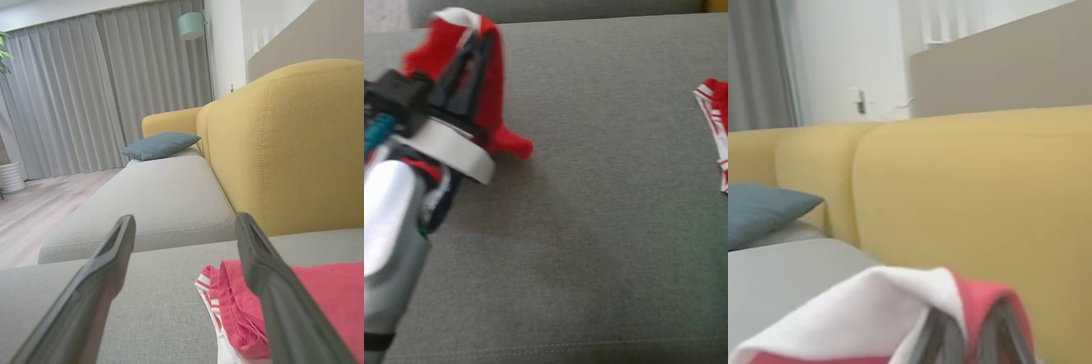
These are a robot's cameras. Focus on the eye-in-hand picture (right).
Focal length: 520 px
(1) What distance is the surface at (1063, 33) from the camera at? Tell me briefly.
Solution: From the viewpoint of this photo, the surface at (1063, 33) is 1.15 meters away.
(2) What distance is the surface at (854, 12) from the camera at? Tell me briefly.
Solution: From the viewpoint of this photo, the surface at (854, 12) is 2.31 meters away.
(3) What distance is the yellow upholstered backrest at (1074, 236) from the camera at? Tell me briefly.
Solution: From the viewpoint of this photo, the yellow upholstered backrest at (1074, 236) is 0.67 meters away.
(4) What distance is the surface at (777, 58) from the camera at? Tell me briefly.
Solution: From the viewpoint of this photo, the surface at (777, 58) is 3.69 meters away.
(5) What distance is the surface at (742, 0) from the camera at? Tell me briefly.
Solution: From the viewpoint of this photo, the surface at (742, 0) is 3.60 meters away.
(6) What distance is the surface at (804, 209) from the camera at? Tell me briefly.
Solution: From the viewpoint of this photo, the surface at (804, 209) is 1.76 meters away.
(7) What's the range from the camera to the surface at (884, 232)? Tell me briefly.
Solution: The estimated depth of the surface at (884, 232) from the camera is 1.38 meters.
